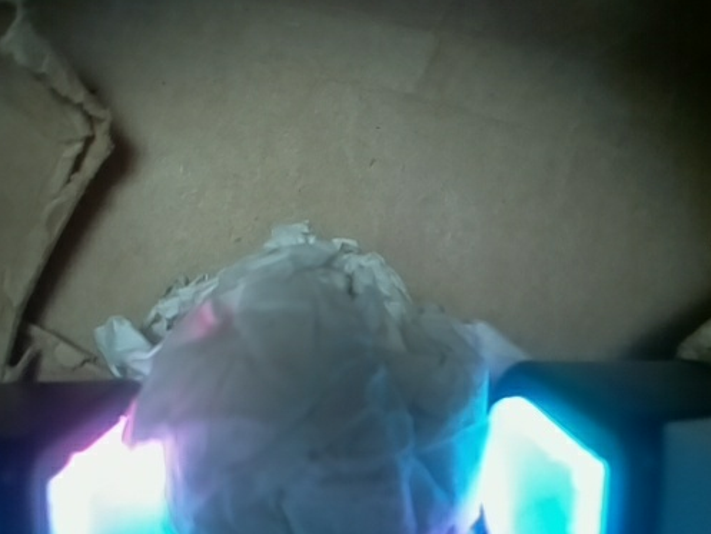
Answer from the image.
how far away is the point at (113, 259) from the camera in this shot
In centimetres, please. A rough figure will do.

about 8 cm

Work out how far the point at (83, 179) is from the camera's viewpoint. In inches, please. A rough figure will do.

about 3 in

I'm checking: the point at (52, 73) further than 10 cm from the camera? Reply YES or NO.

NO

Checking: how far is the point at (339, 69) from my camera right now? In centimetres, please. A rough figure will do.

about 8 cm

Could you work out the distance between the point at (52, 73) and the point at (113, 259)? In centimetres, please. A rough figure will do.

about 3 cm

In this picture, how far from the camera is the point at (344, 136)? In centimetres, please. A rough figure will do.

about 8 cm

